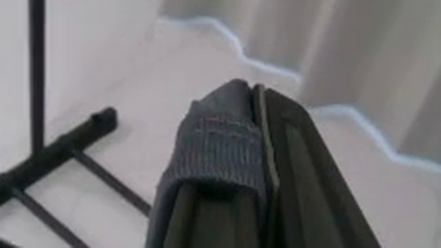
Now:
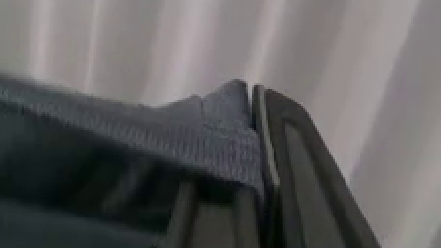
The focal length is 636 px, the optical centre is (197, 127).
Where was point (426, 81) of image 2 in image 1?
out of view
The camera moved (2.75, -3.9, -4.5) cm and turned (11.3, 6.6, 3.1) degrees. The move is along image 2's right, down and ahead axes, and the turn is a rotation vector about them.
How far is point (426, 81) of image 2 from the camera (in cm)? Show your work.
Same point in image 1: out of view, so can't triangulate
Depth ≈ 113.8 cm
